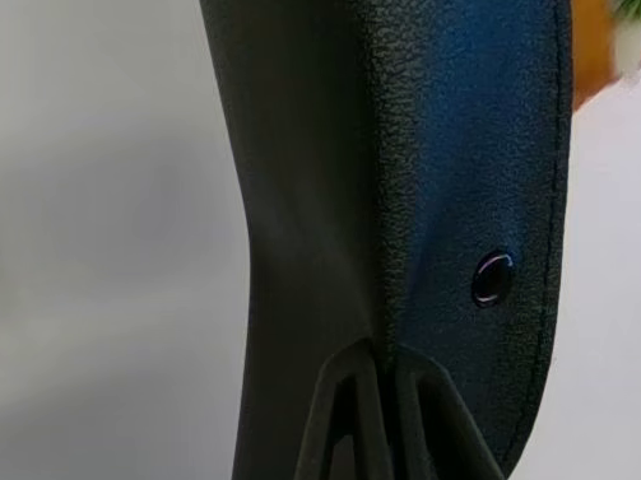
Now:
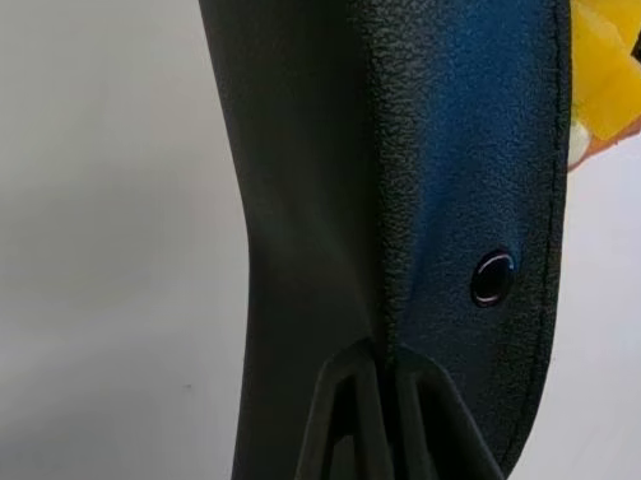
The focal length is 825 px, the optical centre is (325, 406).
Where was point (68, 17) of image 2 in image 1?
out of view
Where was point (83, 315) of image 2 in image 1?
[166, 189]
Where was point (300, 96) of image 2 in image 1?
on the gripper
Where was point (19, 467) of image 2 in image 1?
[105, 336]
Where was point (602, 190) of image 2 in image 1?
out of view
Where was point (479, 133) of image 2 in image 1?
on the gripper
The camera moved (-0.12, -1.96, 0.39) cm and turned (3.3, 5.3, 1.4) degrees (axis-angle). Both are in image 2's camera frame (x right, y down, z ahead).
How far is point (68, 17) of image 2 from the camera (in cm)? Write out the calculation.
In image 1: out of view, so can't triangulate
Depth: about 18.9 cm
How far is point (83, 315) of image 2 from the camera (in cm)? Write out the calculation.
In image 1: (166, 189)
Lens distortion: small
Corrected for the turn = (166, 189) rotated by (-3.3, -5.3, -1.4) degrees = (83, 240)
Shift in y = 240 - 315 = -75 px
Pixels from centre = 240 - 406 = -166 px
Depth = (focal length * move down - pixels from centre * move ahead) / shift = (825 * (-1.96) - (-166) * 0.39) / (-75) = (-1617 - (-64.74)) / (-75) = -1552.26 / (-75) = 20.7 cm
